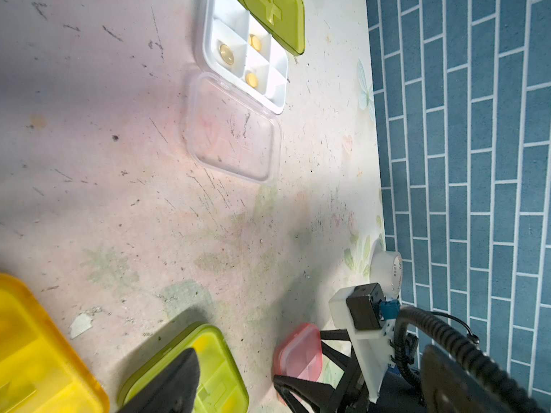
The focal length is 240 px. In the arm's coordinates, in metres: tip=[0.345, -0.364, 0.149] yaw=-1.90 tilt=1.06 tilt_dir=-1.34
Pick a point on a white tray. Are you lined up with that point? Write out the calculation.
White tray: pixel (227, 25)
Spot straight below the gripper: (151, 292)
Error right in the picture ≈ 0.057 m
Error up in the picture ≈ 0.210 m
Picture right, in the arm's axes = (cos(yaw), sin(yaw)) = (cos(-1.90), sin(-1.90)) = (-0.323, -0.946)
Picture up, in the arm's axes = (-sin(yaw), cos(yaw)) = (0.946, -0.323)
Move = error right × picture right + error up × picture up = 0.057 × (-0.323, -0.946) + 0.210 × (0.946, -0.323) = (0.180, -0.122) m
Goal = tip + move = (0.345, -0.364) + (0.180, -0.122) = (0.525, -0.486) m
Distance to move = √(0.180² + (-0.122)²) = 0.217 m
Lined up (within 0.02 m)? 0.217 ≥ 0.02, so no
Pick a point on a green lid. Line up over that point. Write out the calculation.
Green lid: pixel (272, 0)
Spot straight below the gripper: (151, 292)
Error right in the picture ≈ 0.106 m
Error up in the picture ≈ 0.260 m
Picture right, in the arm's axes = (cos(yaw), sin(yaw)) = (cos(-1.90), sin(-1.90)) = (-0.323, -0.946)
Picture up, in the arm's axes = (-sin(yaw), cos(yaw)) = (0.946, -0.323)
Move = error right × picture right + error up × picture up = 0.106 × (-0.323, -0.946) + 0.260 × (0.946, -0.323) = (0.212, -0.184) m
Goal = tip + move = (0.345, -0.364) + (0.212, -0.184) = (0.557, -0.548) m
Distance to move = √(0.212² + (-0.184)²) = 0.281 m
Lined up to begin with (within 0.02 m)? 0.281 ≥ 0.02, so no
